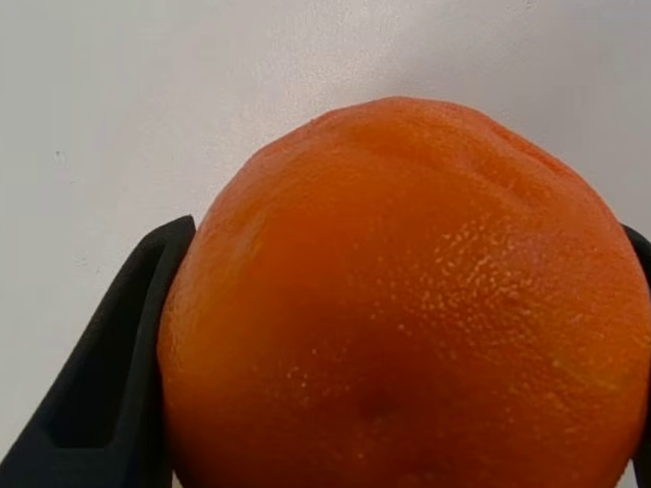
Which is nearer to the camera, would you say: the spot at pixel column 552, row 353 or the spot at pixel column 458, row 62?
the spot at pixel column 552, row 353
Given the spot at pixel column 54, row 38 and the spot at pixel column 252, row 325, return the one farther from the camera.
the spot at pixel column 54, row 38
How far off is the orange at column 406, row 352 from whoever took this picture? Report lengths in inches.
2.8 inches
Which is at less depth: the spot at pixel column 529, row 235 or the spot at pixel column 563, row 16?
the spot at pixel column 529, row 235
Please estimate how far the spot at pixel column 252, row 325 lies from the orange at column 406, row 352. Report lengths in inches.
0.7 inches
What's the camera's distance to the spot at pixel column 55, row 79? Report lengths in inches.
6.0 inches
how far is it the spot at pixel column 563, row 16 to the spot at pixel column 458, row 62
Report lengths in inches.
1.0 inches
